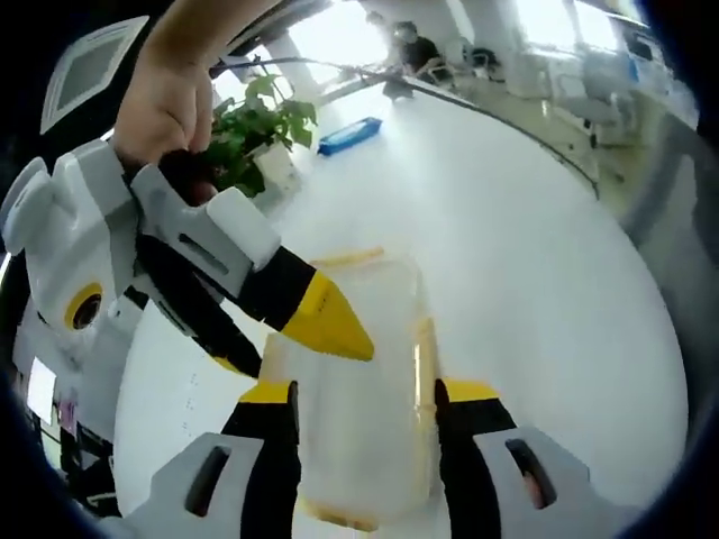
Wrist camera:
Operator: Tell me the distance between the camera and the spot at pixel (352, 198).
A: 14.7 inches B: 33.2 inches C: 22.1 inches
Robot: A
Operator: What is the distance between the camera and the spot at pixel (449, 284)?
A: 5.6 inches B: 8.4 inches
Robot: B
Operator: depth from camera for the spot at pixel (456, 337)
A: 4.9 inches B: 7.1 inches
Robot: B
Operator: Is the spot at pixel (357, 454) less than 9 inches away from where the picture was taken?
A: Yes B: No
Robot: A
